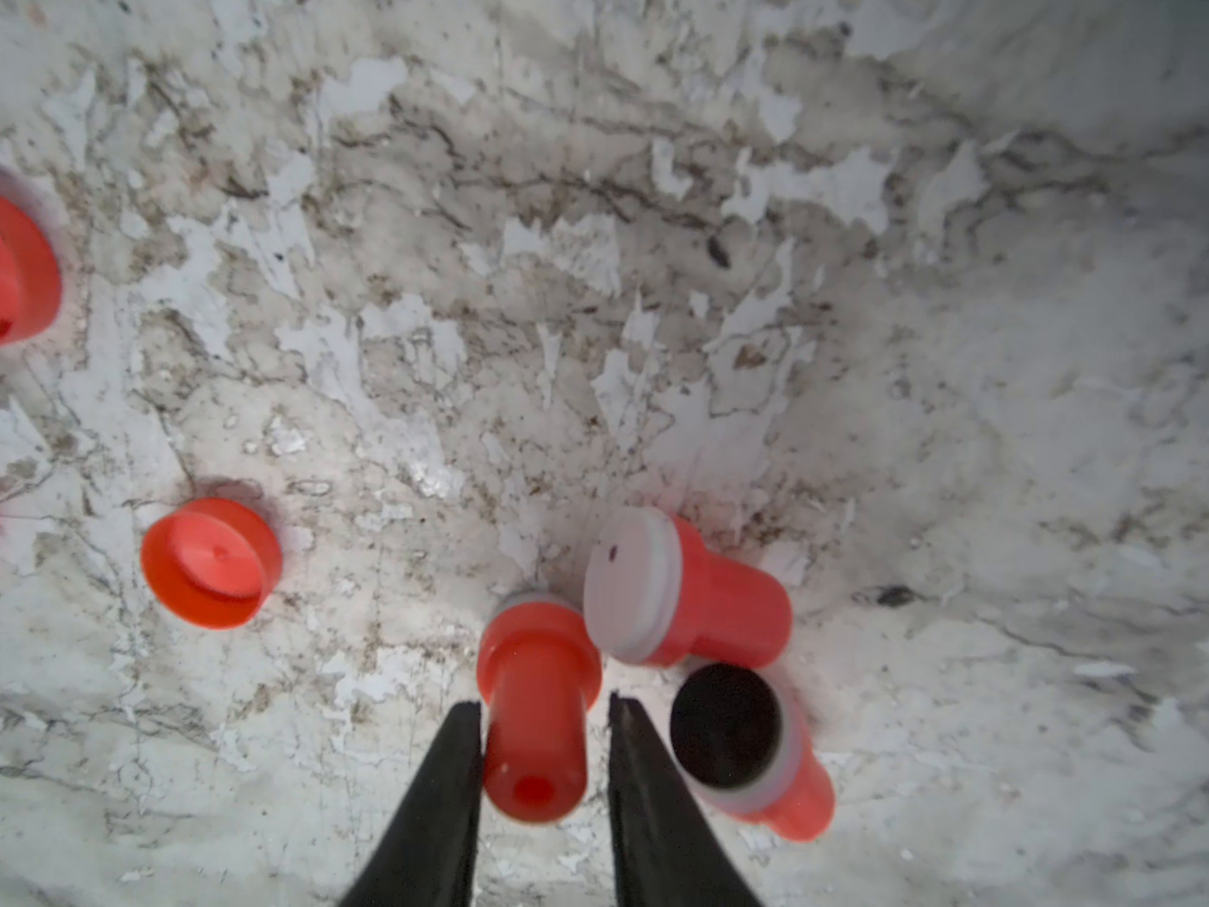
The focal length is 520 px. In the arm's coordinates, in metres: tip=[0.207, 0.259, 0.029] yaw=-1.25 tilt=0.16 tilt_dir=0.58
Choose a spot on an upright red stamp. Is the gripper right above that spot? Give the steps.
Upright red stamp: at (532, 751)
Spot straight below the gripper: (534, 735)
Offset right in the picture ~ 0.000 m
Offset up in the picture ~ 0.010 m, after correcting for the viewing angle (in raw pixels, the point is below the landing spot)
Picture right, in the arm's axes = (cos(yaw), sin(yaw)) = (cos(-1.25), sin(-1.25)) = (0.315, -0.949)
Picture up, in the arm's axes = (-sin(yaw), cos(yaw)) = (0.949, 0.315)
Move = offset right * picture right + offset up * picture up = 0.000 * (0.315, -0.949) + 0.010 * (0.949, 0.315) = (0.009, 0.003) m
Target = tip + move = (0.207, 0.259) + (0.009, 0.003) = (0.216, 0.262) m
Distance to move = sqrt(0.009**2 + 0.003**2) = 0.009 m
Lined up (within 0.02 m)? 0.009 < 0.02, so yes
